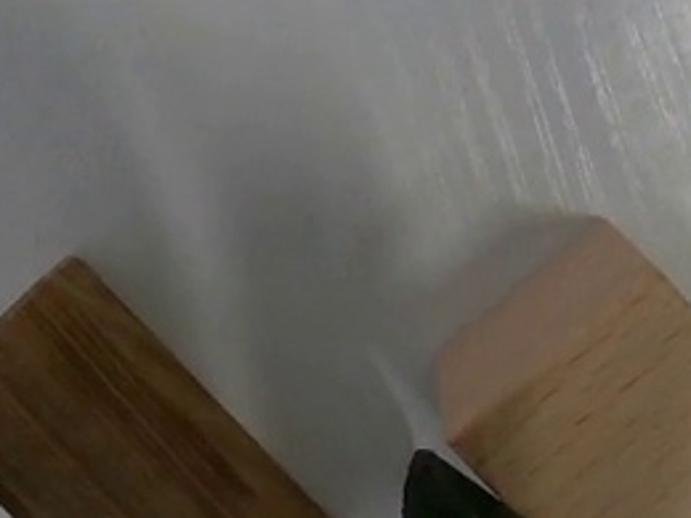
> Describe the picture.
A dark brown wooden piece and a lighter tan wooden piece rest on a shiny grey surface, with a black tip at the bottom edge.
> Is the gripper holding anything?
Nothing is clearly held, though a black tip at the bottom edge is right beside a wooden piece.
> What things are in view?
Two wooden pieces, a black tip, a grey surface
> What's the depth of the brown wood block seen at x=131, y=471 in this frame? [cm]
~13.4 centimeters.
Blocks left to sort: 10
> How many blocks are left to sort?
10 blocks
